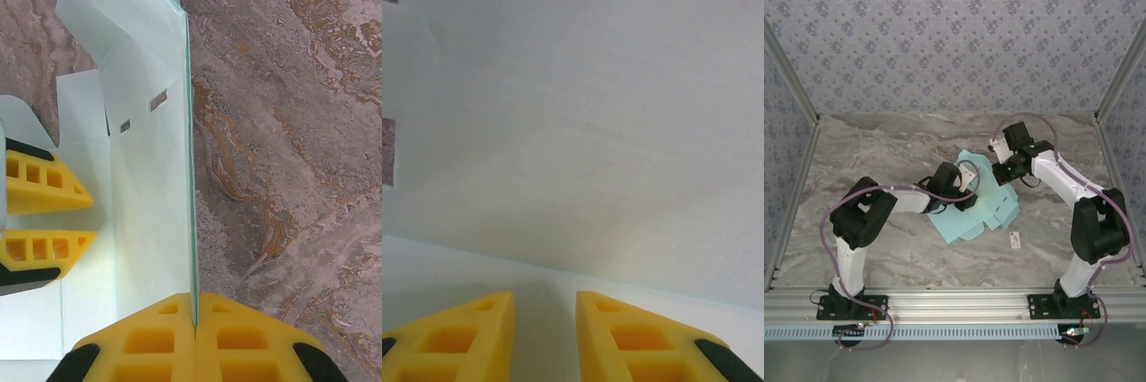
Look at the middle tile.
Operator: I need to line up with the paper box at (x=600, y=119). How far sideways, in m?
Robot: About 0.014 metres to the right.
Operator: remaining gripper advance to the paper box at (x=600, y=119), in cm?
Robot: 1.3 centimetres in the pointing direction.
